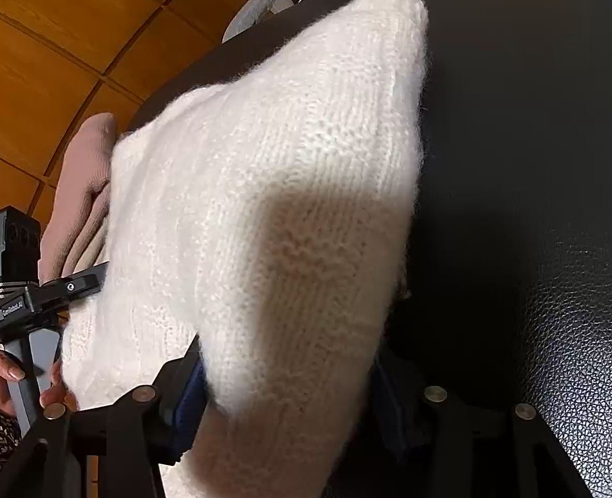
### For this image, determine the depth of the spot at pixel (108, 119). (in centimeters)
Around 46.4 centimeters

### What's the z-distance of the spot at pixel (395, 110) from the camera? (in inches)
Around 3.4 inches

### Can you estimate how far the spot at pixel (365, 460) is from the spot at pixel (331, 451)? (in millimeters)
Around 33 millimeters

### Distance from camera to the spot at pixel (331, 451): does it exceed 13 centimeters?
Nope

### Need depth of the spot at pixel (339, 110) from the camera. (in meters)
Around 0.083 meters

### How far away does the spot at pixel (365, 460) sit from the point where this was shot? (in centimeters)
Around 10.0 centimeters

